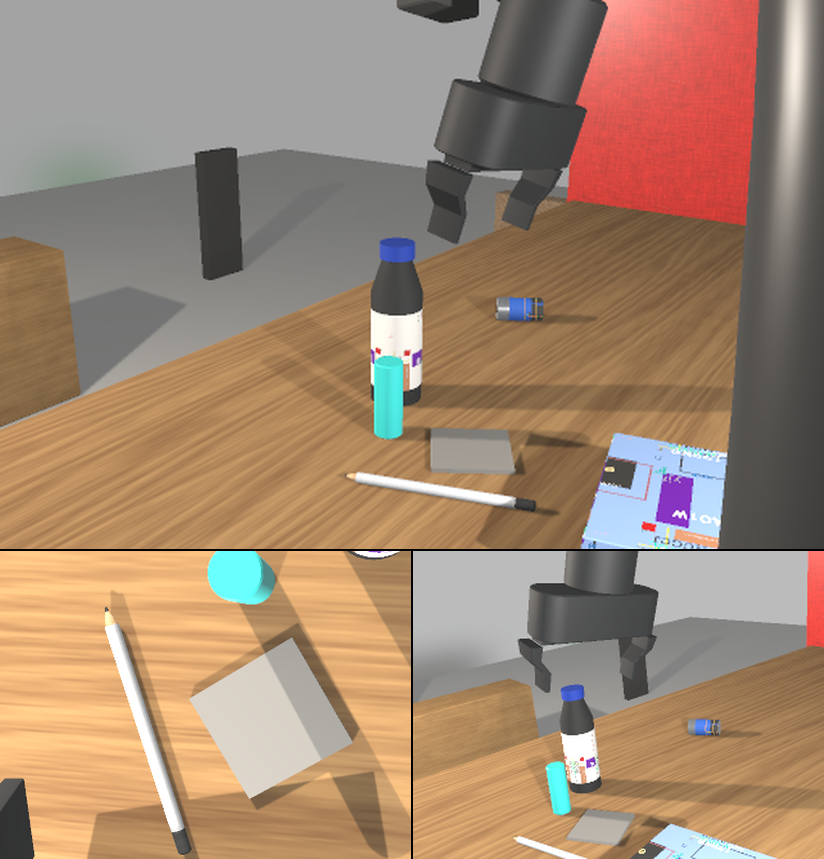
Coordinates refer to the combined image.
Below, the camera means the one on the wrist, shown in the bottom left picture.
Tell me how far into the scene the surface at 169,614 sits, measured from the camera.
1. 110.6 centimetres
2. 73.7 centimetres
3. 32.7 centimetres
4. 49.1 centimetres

3

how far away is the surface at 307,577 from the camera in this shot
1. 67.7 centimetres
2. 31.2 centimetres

2

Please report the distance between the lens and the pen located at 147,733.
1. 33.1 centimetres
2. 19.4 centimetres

1

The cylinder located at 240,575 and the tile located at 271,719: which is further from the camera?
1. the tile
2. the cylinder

1

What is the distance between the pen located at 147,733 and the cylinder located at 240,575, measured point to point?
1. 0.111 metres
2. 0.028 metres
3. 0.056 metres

1

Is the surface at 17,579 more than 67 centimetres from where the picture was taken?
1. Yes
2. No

2

